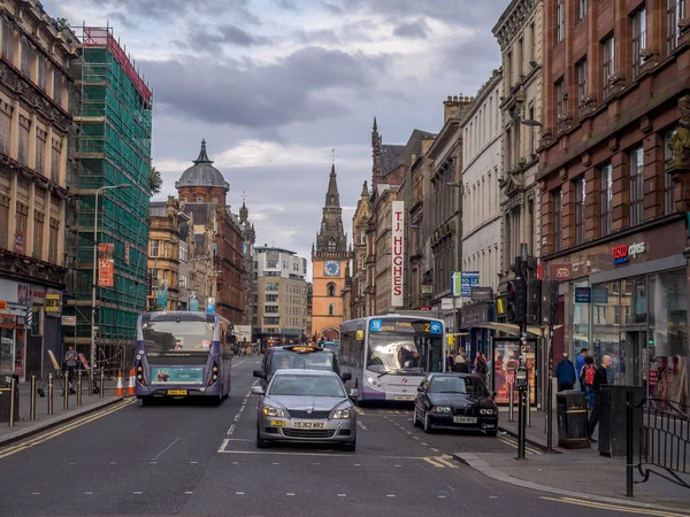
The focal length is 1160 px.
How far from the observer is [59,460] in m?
18.0

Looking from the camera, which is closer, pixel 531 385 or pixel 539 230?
pixel 531 385

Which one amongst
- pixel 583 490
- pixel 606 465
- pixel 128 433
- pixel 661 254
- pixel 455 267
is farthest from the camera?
pixel 455 267

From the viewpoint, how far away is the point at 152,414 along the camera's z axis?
3067 cm

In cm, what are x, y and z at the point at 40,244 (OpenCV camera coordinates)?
(-1408, -67, 5353)

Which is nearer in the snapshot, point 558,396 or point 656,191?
point 558,396

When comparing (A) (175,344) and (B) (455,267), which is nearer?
(A) (175,344)

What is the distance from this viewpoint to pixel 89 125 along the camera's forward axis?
62.1 metres

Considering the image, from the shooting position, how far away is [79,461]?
17.9 m

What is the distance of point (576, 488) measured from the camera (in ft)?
52.1

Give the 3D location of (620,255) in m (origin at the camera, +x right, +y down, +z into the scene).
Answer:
(7.43, -0.08, 31.17)

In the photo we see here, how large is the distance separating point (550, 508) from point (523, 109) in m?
33.0

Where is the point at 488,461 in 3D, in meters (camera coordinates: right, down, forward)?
(2.39, 3.39, 19.31)

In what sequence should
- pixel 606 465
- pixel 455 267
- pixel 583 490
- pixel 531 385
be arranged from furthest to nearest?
pixel 455 267 → pixel 531 385 → pixel 606 465 → pixel 583 490

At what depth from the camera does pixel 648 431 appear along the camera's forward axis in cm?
1633

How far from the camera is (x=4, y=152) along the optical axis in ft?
155

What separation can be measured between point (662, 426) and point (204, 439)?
1001 cm

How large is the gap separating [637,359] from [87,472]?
58.7 ft

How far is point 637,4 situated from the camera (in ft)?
101

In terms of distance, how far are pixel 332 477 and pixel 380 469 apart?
1641 mm

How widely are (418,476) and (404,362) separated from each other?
19.8m

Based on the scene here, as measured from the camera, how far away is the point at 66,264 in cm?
5984

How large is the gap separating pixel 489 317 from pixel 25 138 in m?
21.9
